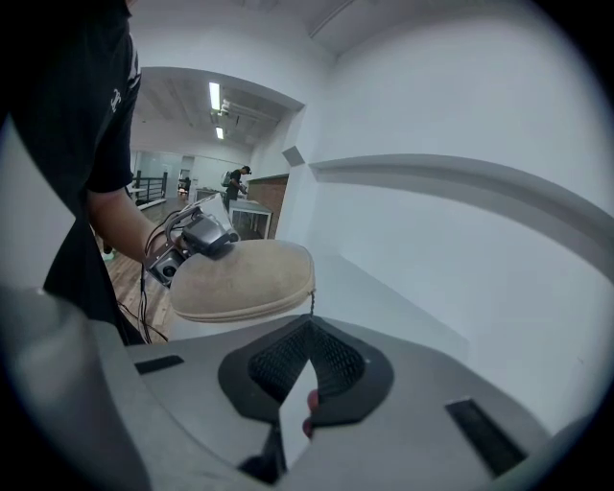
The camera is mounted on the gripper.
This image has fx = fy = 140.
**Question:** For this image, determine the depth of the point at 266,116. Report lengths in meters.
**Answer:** 2.568 m

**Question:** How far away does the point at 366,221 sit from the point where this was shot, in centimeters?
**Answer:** 97.4 cm

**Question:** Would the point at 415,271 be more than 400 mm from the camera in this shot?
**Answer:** Yes

